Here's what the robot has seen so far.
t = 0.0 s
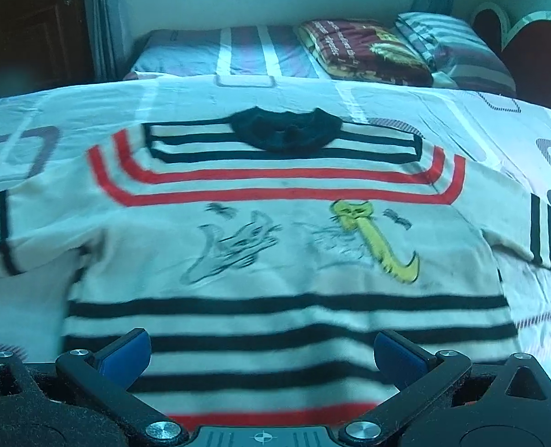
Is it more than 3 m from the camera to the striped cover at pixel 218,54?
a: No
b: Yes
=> a: No
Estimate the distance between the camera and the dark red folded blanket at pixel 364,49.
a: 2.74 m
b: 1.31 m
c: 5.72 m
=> b: 1.31 m
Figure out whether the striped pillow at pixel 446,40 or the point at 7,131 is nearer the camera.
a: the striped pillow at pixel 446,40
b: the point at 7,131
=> b: the point at 7,131
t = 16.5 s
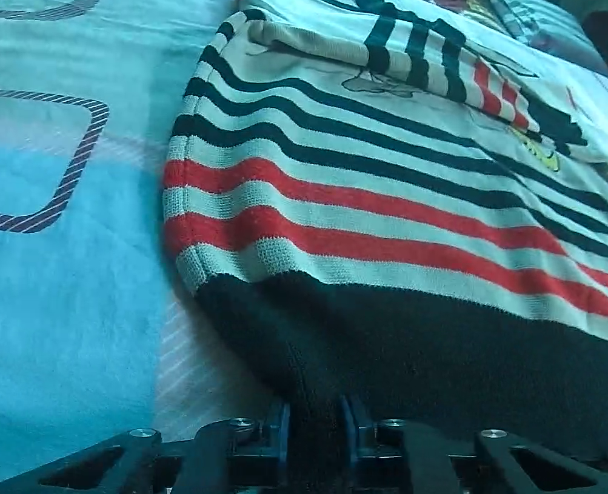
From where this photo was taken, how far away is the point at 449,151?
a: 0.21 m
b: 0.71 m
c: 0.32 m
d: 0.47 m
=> c: 0.32 m
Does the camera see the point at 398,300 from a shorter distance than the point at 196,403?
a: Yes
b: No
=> b: No
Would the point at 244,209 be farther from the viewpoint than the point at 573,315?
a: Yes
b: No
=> b: No
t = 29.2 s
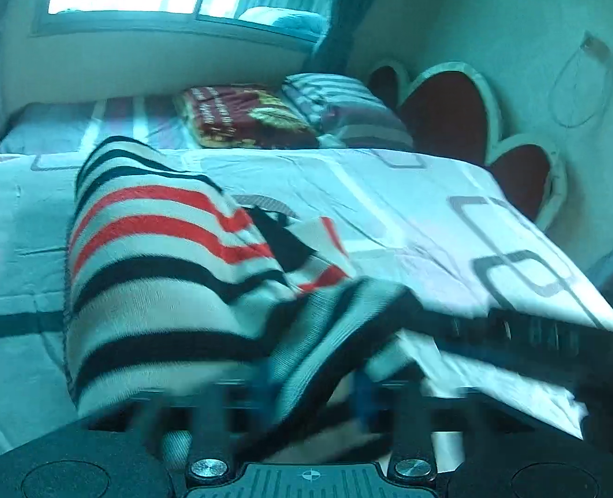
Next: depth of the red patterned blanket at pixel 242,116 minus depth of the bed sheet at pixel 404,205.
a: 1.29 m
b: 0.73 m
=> b: 0.73 m
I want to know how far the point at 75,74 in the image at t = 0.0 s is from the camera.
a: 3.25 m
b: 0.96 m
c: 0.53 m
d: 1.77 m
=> d: 1.77 m
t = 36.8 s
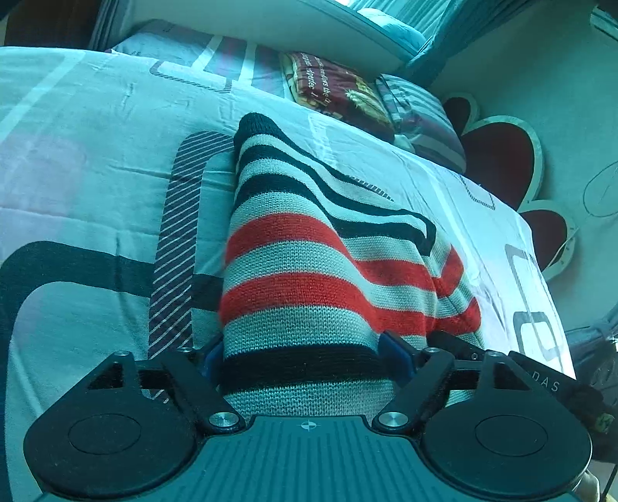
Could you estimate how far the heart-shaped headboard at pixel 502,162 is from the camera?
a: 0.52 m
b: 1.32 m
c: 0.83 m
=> b: 1.32 m
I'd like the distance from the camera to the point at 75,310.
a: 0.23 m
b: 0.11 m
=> b: 0.11 m
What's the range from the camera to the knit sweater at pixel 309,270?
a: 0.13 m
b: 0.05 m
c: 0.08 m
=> a: 0.13 m
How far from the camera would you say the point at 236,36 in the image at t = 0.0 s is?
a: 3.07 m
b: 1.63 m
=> b: 1.63 m
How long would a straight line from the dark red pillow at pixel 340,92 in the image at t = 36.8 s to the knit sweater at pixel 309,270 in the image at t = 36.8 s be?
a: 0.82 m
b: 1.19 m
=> b: 1.19 m
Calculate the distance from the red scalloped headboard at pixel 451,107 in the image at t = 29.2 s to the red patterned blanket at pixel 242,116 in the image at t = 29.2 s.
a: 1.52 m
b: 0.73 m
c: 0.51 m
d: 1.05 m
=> d: 1.05 m
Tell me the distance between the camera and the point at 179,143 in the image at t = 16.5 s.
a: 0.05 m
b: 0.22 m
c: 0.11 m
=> b: 0.22 m
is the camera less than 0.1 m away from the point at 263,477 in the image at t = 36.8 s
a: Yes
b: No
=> a: Yes
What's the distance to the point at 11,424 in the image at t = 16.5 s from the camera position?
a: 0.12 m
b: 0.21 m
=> a: 0.12 m
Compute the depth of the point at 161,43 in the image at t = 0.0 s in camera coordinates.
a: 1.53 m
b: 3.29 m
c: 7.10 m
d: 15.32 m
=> a: 1.53 m
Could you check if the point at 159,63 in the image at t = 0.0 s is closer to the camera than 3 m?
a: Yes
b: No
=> a: Yes
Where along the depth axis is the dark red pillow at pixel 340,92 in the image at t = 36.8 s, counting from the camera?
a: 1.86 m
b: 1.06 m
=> b: 1.06 m
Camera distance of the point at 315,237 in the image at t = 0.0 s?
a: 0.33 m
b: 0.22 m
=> a: 0.33 m
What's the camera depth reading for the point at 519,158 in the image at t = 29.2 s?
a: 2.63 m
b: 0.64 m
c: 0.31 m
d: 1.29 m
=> d: 1.29 m
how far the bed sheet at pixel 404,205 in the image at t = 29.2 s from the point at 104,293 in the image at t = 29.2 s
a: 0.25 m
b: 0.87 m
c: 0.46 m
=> c: 0.46 m
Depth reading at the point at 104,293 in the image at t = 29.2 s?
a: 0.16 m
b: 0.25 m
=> a: 0.16 m
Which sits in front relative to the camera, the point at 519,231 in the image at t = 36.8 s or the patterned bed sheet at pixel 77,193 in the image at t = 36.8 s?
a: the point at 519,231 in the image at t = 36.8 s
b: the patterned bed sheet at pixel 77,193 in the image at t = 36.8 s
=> b: the patterned bed sheet at pixel 77,193 in the image at t = 36.8 s
